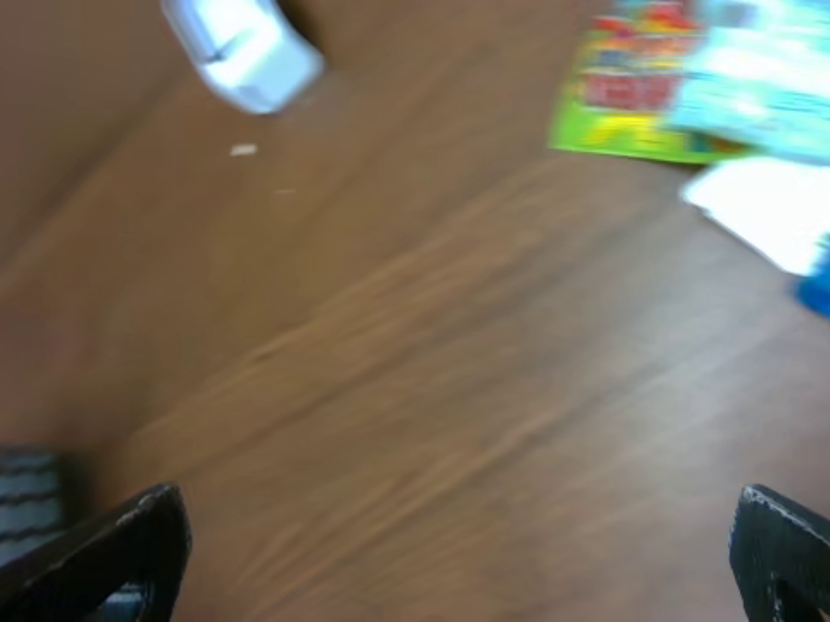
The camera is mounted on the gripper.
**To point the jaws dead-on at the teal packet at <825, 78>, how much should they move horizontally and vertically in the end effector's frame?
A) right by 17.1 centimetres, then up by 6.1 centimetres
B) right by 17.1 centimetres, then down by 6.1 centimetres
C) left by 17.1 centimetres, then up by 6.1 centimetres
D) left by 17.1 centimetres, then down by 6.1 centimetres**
A)

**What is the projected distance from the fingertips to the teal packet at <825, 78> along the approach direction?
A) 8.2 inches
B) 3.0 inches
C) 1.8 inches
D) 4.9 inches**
A)

